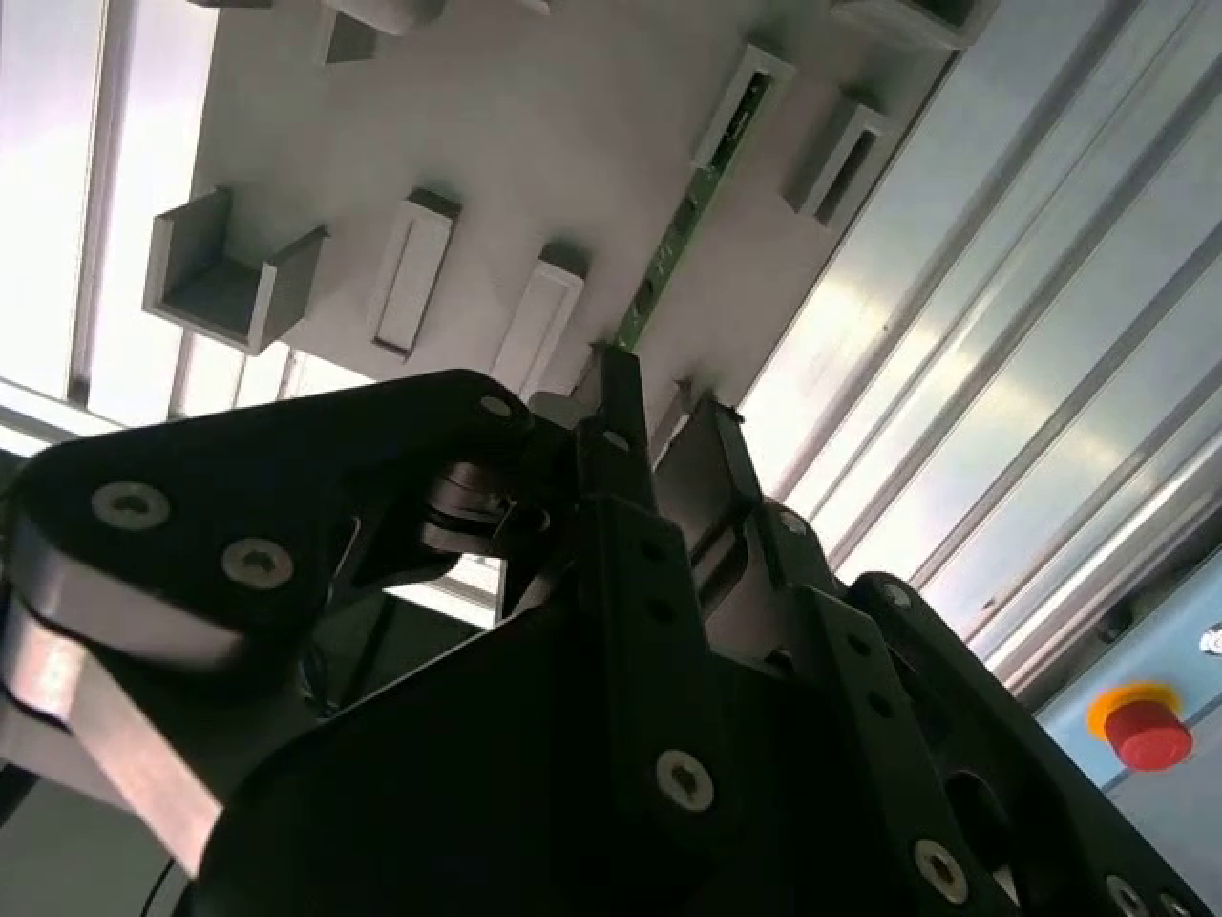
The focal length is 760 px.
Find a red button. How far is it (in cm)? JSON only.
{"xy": [1148, 736], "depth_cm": 30.6}
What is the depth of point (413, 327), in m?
0.268
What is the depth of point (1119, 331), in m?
0.274
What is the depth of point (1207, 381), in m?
0.283
